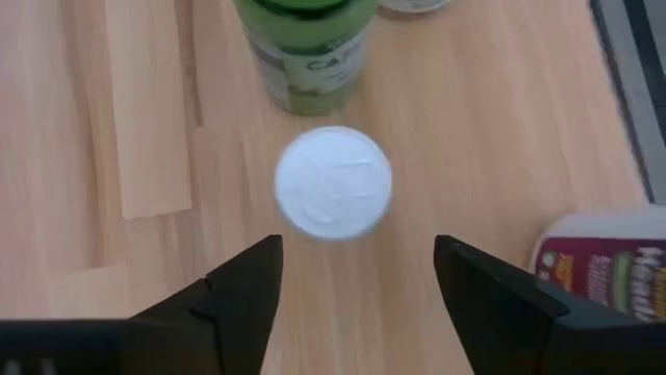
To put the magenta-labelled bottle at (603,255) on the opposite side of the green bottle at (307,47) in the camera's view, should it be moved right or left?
Left.
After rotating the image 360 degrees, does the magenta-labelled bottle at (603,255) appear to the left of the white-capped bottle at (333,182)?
No.
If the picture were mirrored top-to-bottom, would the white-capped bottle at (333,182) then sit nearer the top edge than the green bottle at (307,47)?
Yes.
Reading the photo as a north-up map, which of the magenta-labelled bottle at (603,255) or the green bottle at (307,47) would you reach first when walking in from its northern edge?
The green bottle.
